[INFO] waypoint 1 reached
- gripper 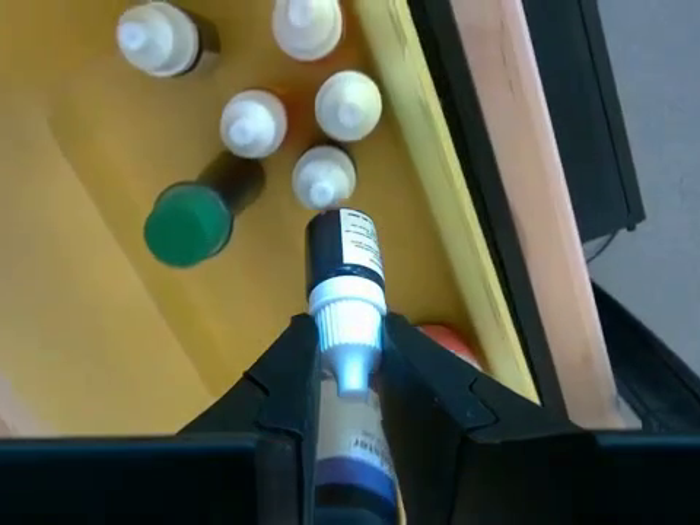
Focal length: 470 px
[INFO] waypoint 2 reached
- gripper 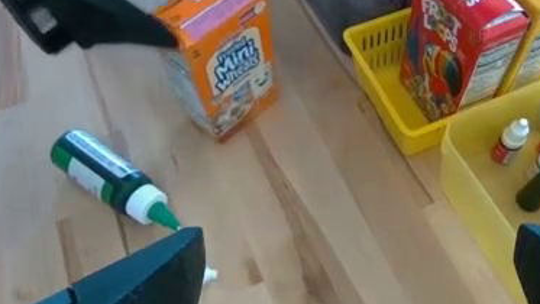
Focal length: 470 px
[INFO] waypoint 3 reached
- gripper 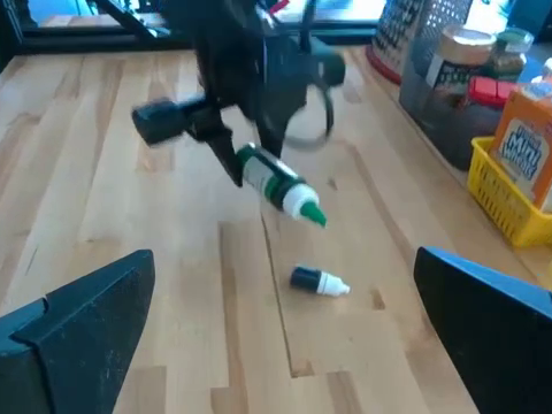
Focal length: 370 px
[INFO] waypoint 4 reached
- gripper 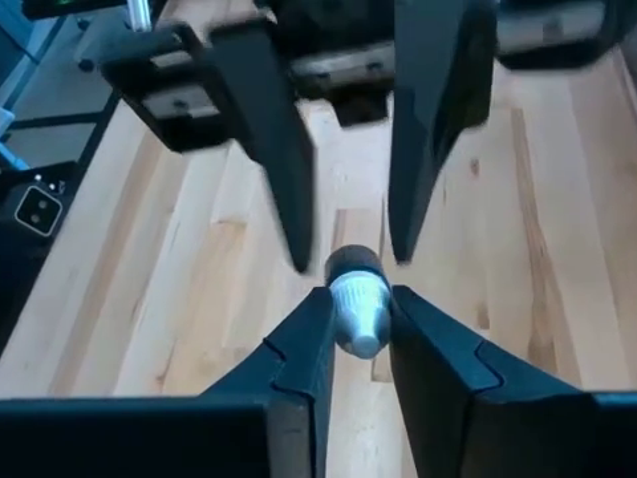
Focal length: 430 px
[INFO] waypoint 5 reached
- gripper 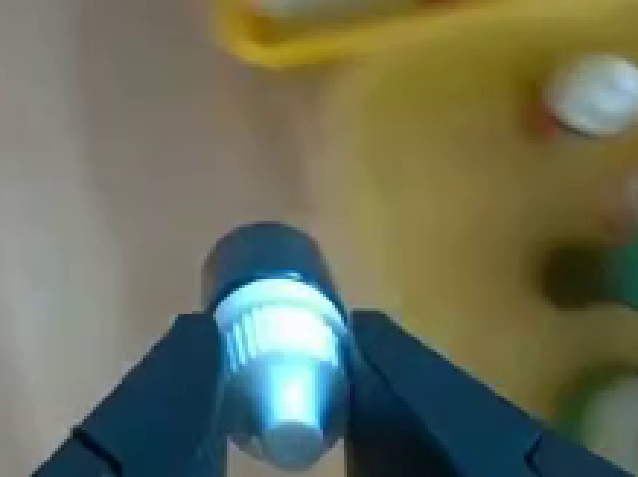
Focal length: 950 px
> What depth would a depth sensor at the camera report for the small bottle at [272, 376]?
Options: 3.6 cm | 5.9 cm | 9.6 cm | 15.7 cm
9.6 cm
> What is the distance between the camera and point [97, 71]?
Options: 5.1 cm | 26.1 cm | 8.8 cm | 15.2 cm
26.1 cm
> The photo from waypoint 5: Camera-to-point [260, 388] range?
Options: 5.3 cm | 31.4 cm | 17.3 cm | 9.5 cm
9.5 cm
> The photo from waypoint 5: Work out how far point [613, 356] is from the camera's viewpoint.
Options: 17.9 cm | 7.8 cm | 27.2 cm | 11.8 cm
27.2 cm
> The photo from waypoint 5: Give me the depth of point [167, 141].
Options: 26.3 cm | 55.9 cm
26.3 cm
